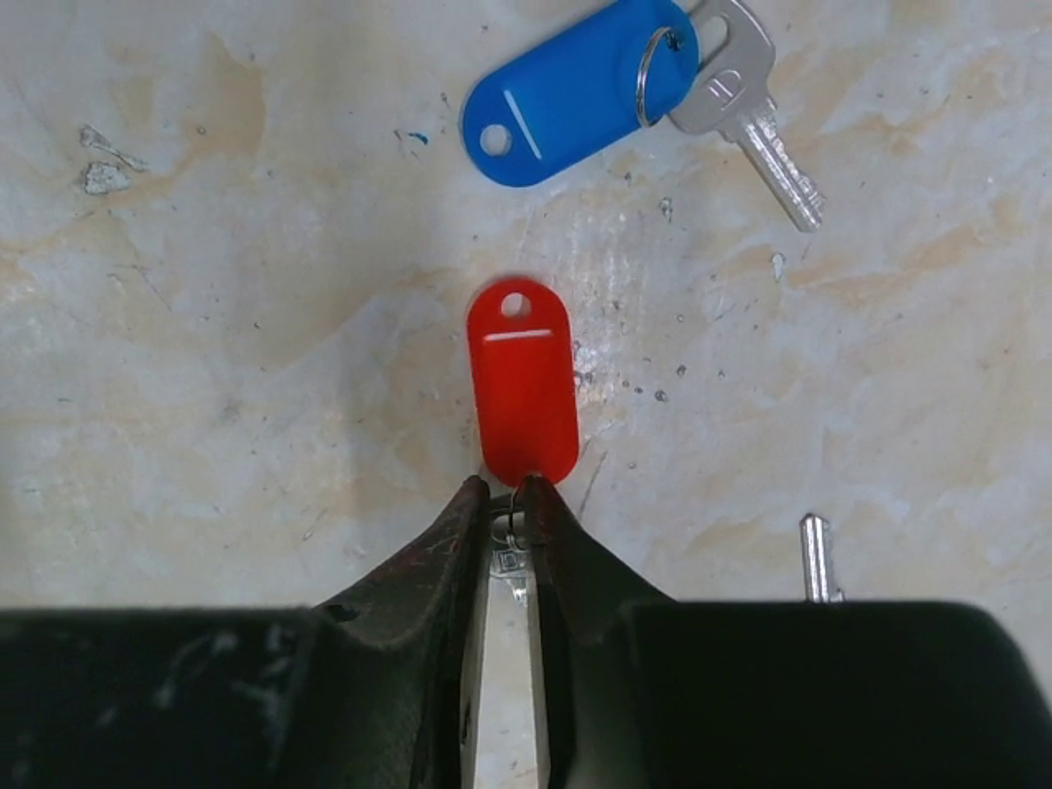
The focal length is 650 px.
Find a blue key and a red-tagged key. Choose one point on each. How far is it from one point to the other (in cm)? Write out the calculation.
Blue key: at (615, 73), depth ≈ 12.1 cm
Red-tagged key: at (520, 349), depth ≈ 13.9 cm
Offset in the image plane ≈ 5.4 cm
Depth offset = 13.9 − 12.1 = 1.8 cm
Distance = √(offset in the image plane² + depth offset²) = √(5.4² + 1.8²) = 5.7 cm
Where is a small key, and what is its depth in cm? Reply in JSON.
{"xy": [729, 102], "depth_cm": 13.1}
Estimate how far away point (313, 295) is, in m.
0.132
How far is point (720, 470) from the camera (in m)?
0.161
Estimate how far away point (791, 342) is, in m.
0.152
